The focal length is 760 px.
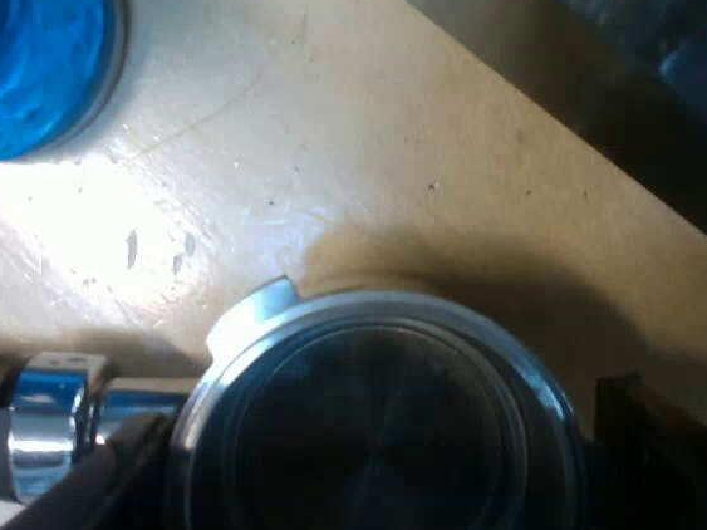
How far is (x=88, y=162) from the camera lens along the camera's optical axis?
0.142 metres

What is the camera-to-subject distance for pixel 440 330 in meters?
0.113

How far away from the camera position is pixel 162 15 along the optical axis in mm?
137

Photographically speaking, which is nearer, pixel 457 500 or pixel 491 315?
pixel 457 500

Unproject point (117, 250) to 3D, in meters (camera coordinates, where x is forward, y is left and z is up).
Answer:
(0.144, 0.043, 0.003)

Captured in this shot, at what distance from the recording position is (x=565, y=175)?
0.135 meters

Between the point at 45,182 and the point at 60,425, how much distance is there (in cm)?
4.6

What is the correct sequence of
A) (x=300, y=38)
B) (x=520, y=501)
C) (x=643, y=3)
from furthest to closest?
(x=300, y=38)
(x=520, y=501)
(x=643, y=3)

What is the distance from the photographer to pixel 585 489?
10.6cm

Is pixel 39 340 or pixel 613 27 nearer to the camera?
pixel 613 27

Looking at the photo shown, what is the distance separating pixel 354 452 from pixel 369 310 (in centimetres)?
2.5

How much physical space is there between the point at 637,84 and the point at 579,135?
39 millimetres

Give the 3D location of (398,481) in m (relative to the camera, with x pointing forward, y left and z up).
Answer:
(0.119, -0.007, -0.034)

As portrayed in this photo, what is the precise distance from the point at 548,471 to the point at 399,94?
0.068 m

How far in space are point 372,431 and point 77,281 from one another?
0.211 ft

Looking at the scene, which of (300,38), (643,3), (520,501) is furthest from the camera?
(300,38)

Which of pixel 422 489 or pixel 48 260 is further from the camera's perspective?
pixel 48 260

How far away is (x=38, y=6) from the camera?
120mm

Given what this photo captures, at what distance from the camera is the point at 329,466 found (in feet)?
0.389

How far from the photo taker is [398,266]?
140 mm

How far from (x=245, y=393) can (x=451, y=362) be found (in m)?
0.032

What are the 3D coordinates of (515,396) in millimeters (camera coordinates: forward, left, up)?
(112, -24, -19)

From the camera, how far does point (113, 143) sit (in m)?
0.141
